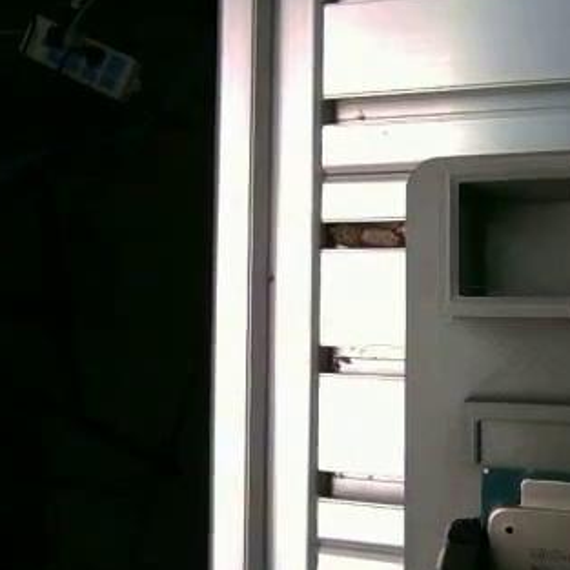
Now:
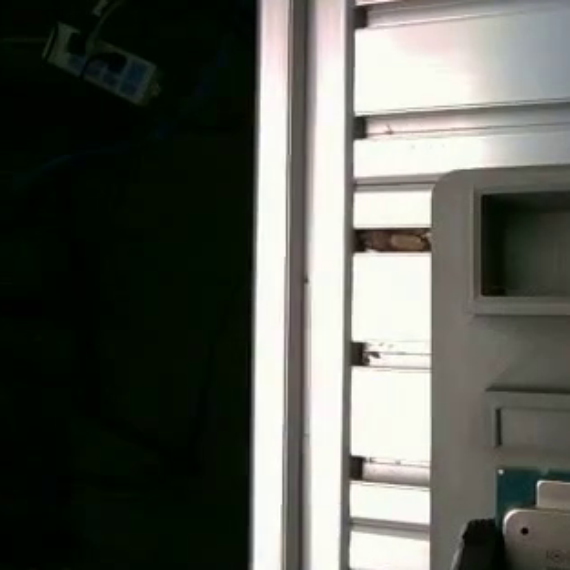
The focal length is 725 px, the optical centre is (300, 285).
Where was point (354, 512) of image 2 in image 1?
[322, 532]
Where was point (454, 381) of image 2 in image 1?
[430, 389]
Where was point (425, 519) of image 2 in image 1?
[398, 541]
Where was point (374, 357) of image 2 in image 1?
[344, 363]
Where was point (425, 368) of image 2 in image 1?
[399, 375]
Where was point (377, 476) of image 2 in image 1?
[348, 492]
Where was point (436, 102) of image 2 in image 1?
[411, 85]
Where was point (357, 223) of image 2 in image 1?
[326, 216]
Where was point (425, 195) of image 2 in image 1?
[399, 186]
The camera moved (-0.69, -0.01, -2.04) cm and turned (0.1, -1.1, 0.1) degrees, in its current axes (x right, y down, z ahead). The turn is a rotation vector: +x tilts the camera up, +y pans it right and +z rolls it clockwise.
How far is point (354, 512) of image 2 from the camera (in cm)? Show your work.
Match in image 1: (322, 532)
Lens distortion: small
With the camera's turn undone = (322, 532) rotated by (-0.1, 1.1, -0.1) degrees = (336, 534)
Shift in y = 534 - 512 = 22 px
Pixels from centre = 534 - 285 = 249 px
Depth = (focal length · move down - pixels from centre · move ahead) / shift = (725 · (-0.01) - 249 · (-2.04)) / 22 = (-7.25 - (-507.96)) / 22 = 500.71 / 22 = 22.8 cm
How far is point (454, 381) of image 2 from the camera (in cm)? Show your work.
Match in image 1: (430, 389)
Lens distortion: small
With the camera's turn undone = (430, 389) rotated by (-0.1, 1.1, -0.1) degrees = (445, 390)
Shift in x = 445 - 454 = -9 px, too small to triangulate
Estimated depth ≈ 23.0 cm
